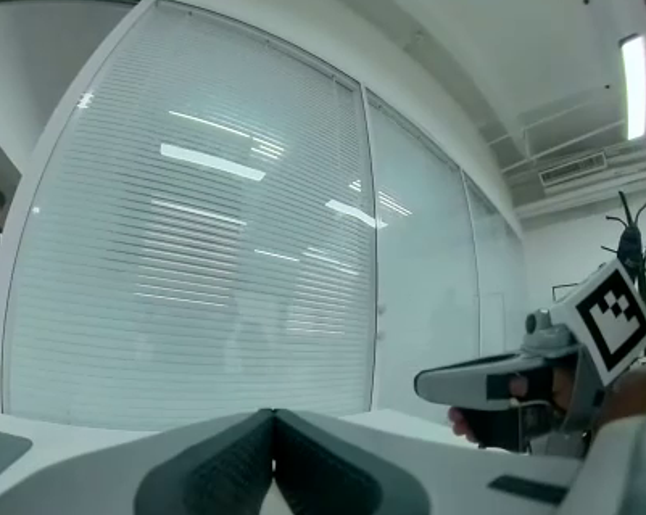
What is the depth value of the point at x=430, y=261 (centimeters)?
121 cm
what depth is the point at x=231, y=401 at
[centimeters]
51 cm
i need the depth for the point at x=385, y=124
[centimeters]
129 cm
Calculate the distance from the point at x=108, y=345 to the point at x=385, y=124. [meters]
1.53 m
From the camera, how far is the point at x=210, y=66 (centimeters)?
71 cm
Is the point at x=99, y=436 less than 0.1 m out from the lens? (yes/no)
No
